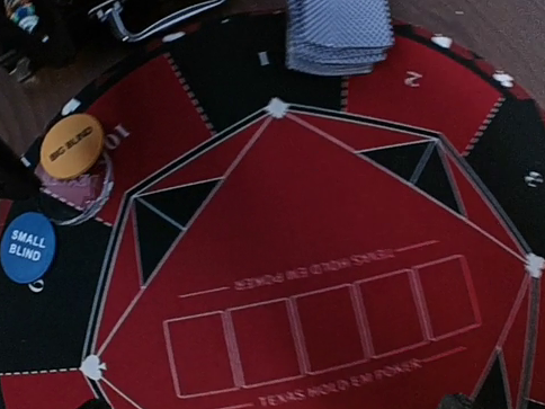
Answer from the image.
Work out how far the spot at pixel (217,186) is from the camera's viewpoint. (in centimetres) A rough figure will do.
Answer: 23 cm
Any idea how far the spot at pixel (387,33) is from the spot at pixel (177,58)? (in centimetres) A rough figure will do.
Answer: 15 cm
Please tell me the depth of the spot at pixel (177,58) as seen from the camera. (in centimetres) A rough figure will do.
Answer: 27 cm
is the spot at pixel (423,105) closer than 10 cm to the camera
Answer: No
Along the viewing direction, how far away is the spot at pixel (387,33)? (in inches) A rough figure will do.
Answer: 9 in
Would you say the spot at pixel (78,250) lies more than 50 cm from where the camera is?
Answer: No
